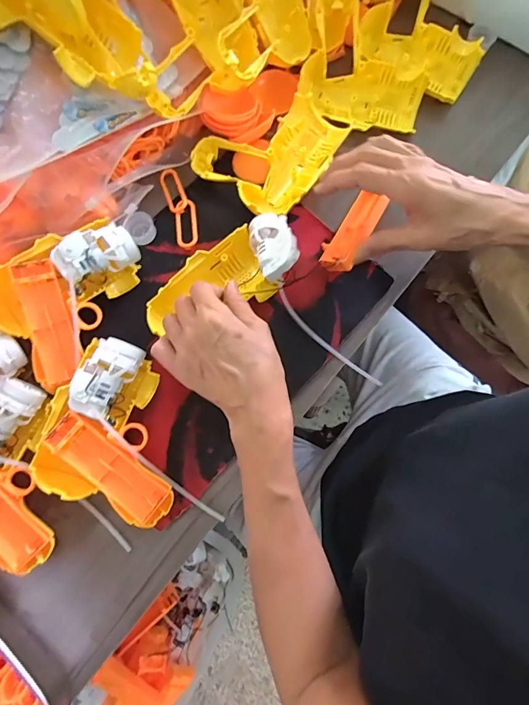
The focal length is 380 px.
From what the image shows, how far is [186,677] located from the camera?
1.565 ft

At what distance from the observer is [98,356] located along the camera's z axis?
0.33m

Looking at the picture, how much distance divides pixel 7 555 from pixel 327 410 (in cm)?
83.4

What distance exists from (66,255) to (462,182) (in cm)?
33.5

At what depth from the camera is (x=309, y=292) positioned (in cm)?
37.6

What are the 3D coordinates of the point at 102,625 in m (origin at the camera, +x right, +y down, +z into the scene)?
(-0.140, 0.235, 0.324)

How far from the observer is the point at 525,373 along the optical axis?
1.969 feet

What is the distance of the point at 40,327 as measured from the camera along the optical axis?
1.112ft

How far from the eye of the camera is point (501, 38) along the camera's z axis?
428 mm

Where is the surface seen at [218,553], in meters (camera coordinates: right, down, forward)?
(-0.066, 0.283, 0.531)

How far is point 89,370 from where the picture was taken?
0.33 meters

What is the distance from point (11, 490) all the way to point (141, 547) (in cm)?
12.0

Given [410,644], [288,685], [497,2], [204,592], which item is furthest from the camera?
[204,592]

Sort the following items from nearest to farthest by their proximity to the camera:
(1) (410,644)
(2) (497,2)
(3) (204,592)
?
(1) (410,644) < (2) (497,2) < (3) (204,592)

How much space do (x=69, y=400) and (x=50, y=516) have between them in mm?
112

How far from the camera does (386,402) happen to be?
1.617 feet

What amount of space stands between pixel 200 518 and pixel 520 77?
591 millimetres

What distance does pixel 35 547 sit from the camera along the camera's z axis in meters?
0.32

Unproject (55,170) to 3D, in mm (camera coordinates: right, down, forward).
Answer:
(-190, -166, 342)

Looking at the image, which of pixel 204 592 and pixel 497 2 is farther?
pixel 204 592

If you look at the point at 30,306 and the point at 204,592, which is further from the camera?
the point at 204,592

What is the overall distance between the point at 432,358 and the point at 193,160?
0.40 m

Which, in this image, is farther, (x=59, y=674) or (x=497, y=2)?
(x=497, y=2)
